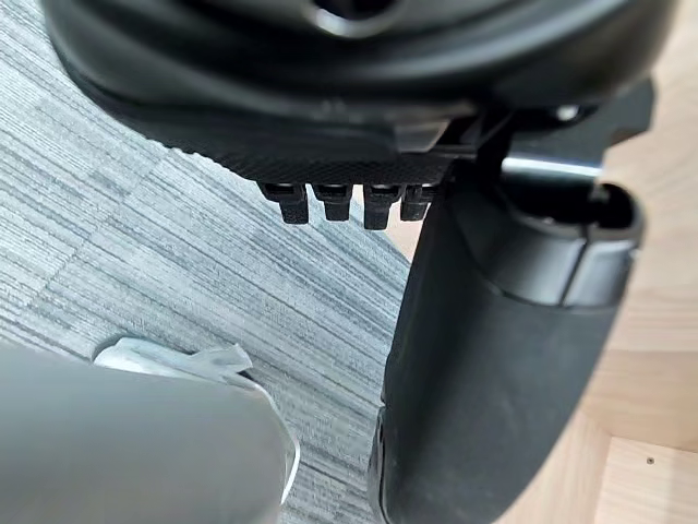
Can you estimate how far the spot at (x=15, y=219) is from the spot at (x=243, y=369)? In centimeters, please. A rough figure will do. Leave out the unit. 32
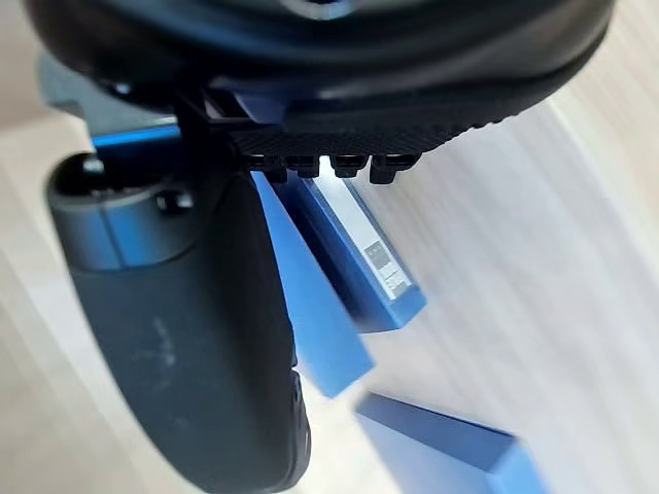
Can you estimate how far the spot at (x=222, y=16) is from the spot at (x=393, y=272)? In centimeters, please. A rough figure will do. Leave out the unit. 17
